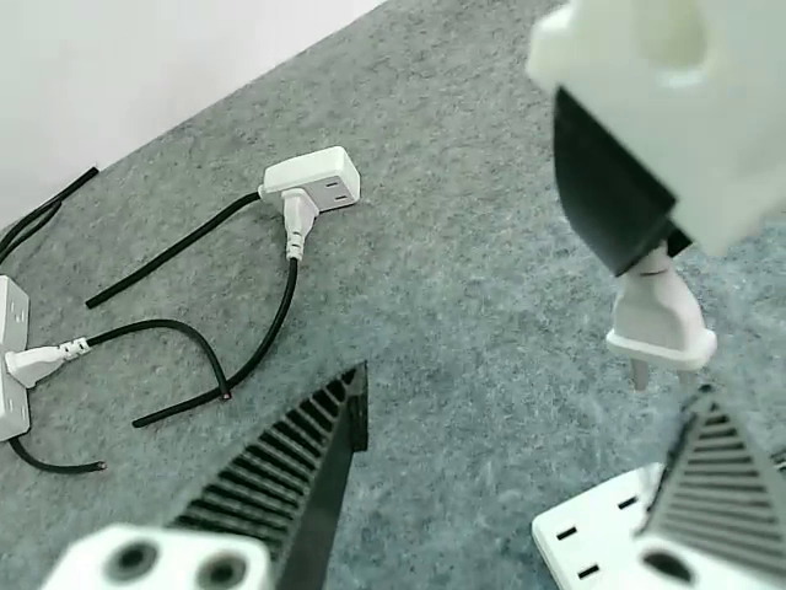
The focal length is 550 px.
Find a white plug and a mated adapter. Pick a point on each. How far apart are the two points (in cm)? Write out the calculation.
White plug: at (657, 330), depth ≈ 12.7 cm
Mated adapter: at (321, 183), depth ≈ 29.6 cm
Difference across the image ≈ 11.9 cm
Depth difference = 29.6 - 12.7 = 16.9 cm
Distance = √(difference across the image² + depth difference²) = √(11.9² + 16.9²) = 20.7 cm
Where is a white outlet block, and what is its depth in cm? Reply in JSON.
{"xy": [597, 541], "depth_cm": 17.1}
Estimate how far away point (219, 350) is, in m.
0.287
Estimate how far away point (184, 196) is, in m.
0.369
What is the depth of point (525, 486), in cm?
20.4
